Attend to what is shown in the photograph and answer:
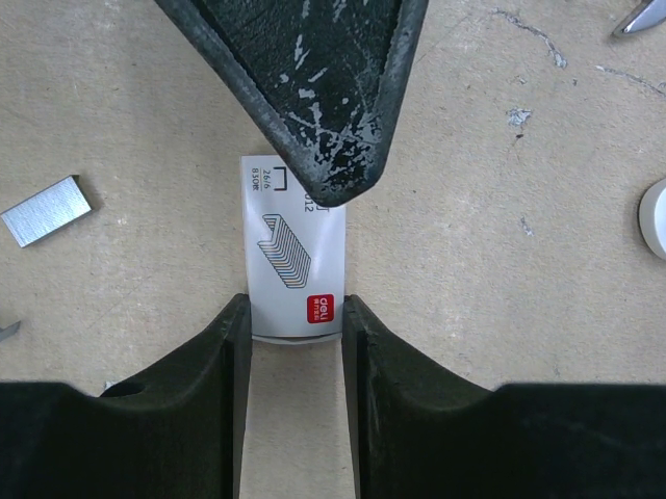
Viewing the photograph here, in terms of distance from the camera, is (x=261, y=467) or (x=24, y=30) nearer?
(x=24, y=30)

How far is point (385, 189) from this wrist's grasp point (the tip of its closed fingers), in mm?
47

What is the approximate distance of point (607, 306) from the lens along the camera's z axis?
16.5cm

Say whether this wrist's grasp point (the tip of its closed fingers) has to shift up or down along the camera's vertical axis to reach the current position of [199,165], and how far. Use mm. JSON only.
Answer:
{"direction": "up", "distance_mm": 44}

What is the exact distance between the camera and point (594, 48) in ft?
0.490

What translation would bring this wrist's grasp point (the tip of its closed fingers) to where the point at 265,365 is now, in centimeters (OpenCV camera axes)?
(-1.2, 2.3, 0.7)

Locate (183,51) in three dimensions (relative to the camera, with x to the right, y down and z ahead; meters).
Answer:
(-0.046, -0.061, 0.137)

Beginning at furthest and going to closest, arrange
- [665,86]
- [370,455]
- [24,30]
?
[665,86] > [24,30] > [370,455]

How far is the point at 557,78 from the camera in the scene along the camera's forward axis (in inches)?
5.90

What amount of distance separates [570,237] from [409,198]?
0.058 meters

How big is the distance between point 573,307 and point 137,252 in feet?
0.497

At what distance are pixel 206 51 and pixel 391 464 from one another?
64 mm

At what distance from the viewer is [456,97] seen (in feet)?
0.484

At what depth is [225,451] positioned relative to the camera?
0.081 m

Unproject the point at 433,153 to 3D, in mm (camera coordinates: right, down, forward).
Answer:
(32, -31, 150)

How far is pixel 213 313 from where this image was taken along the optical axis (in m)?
0.151

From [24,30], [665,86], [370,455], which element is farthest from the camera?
[665,86]

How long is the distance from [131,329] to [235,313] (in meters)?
0.052

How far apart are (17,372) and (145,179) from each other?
0.082 meters

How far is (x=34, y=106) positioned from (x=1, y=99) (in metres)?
0.010

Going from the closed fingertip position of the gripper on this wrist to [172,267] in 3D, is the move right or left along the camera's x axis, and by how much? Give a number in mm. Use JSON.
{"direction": "left", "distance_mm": 42}

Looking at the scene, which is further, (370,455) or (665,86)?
(665,86)

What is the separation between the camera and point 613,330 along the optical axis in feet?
0.547

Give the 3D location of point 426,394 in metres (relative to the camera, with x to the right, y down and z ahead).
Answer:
(0.014, 0.023, 0.071)

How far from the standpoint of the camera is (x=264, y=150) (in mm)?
144

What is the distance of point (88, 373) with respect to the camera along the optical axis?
0.150m

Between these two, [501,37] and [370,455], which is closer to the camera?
[370,455]
